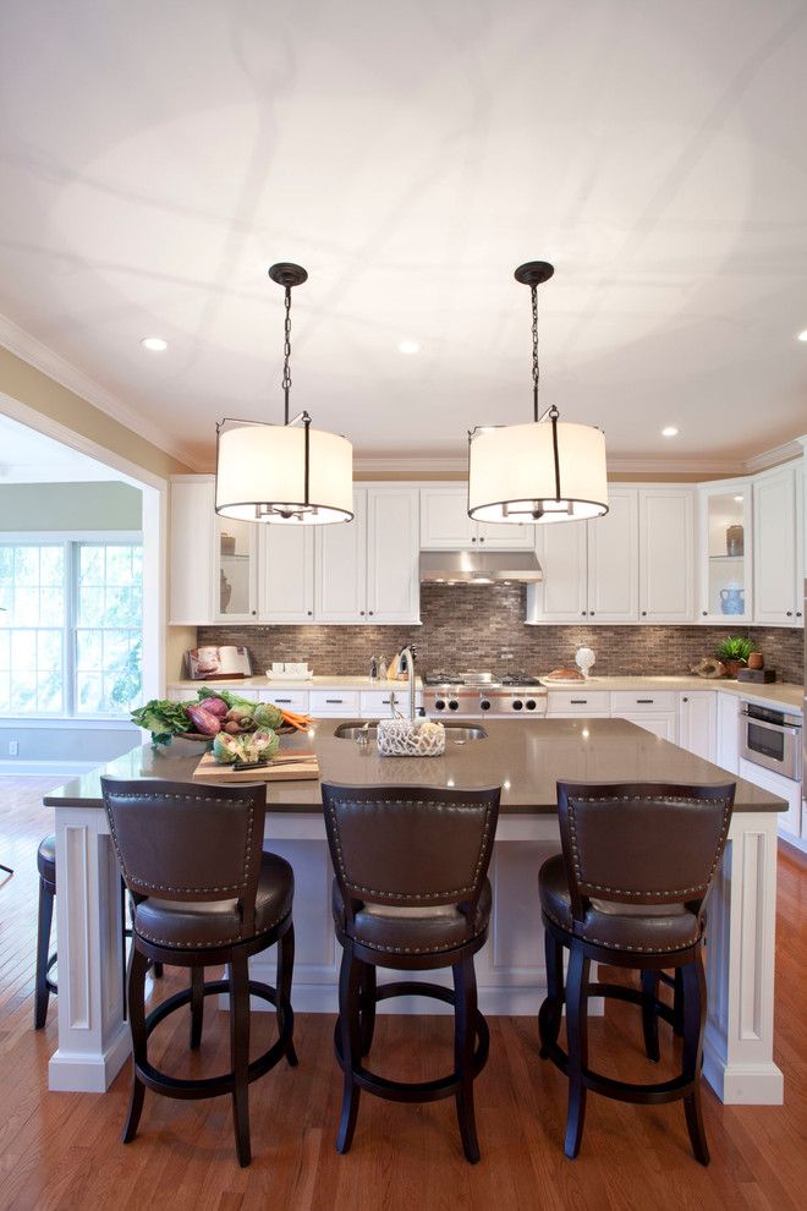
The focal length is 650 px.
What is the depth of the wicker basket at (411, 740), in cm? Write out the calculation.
Edges: (376, 739), (446, 738)
True span ≈ 24.6 cm
Apparent span = √((446 − 376)² + (739 − 738)²) = 70 px
Distance = focal length × true span ÷ apparent span = 650 × 24.6 ÷ 70 = 228.4 cm
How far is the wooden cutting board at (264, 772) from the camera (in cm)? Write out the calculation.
Edges: (194, 770), (319, 768)
True span ≈ 38.6 cm
Apparent span = √((319 − 194)² + (770 − 768)²) = 125 px
Distance = focal length × true span ÷ apparent span = 650 × 38.6 ÷ 125 = 200.7 cm
